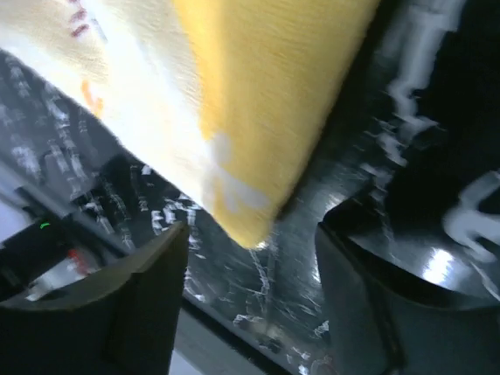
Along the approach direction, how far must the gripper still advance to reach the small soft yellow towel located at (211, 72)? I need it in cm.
3.0 cm along the approach axis.
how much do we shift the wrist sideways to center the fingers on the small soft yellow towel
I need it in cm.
Around 1.4 cm to the left.
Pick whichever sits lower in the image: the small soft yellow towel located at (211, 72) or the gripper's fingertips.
In the image, the gripper's fingertips appear lower than the small soft yellow towel located at (211, 72).
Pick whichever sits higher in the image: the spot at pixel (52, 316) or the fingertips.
In the image, the fingertips appear higher than the spot at pixel (52, 316).
